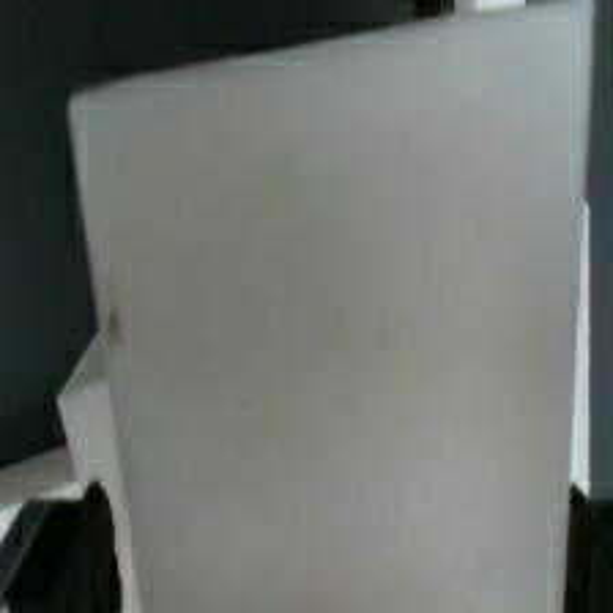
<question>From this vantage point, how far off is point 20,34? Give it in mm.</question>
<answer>Approximately 211 mm</answer>
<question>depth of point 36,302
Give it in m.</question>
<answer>Approximately 0.238 m</answer>
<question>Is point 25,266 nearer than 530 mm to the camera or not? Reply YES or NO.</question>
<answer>YES</answer>
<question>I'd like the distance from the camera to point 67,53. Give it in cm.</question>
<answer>Approximately 21.3 cm</answer>
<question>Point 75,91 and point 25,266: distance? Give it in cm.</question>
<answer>Approximately 6.3 cm</answer>
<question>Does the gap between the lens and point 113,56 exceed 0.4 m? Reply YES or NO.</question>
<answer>NO</answer>
